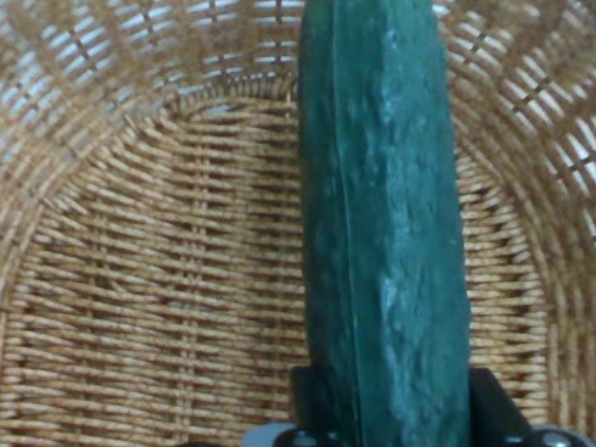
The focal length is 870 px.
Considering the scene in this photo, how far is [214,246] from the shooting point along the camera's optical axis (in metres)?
0.29

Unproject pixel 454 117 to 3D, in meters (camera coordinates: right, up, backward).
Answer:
(0.051, 0.034, -0.288)

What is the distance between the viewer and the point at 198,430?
276 mm

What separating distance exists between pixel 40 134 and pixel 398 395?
0.18 metres

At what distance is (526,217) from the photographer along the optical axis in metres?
0.28

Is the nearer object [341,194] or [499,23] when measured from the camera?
[341,194]

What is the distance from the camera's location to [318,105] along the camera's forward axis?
173 millimetres

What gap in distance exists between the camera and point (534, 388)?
27.3cm

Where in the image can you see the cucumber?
(385, 245)

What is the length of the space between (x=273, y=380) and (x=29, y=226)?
97 mm

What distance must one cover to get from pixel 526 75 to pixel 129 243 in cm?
13.6

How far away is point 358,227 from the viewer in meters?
0.16

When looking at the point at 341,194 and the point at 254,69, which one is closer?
the point at 341,194

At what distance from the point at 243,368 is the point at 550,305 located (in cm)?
9.9

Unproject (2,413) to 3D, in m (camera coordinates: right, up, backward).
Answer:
(-0.096, -0.062, -0.277)

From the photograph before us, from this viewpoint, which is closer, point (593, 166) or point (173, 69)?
point (593, 166)

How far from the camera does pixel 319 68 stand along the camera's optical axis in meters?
0.17

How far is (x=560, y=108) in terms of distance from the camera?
26.5 cm
